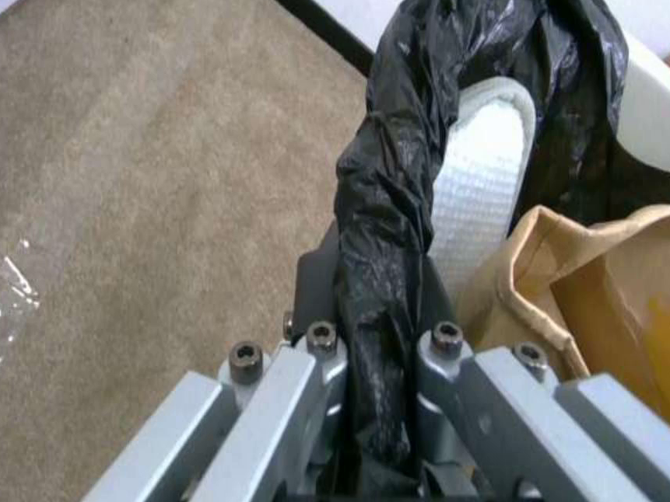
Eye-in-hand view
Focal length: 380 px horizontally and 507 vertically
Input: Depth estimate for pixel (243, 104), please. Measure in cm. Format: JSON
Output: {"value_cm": 69.0}
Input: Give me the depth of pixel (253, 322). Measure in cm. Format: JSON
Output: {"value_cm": 53.7}
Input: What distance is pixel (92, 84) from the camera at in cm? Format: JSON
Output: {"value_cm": 53.8}
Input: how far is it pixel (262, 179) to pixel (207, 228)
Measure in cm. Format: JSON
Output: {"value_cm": 13.3}
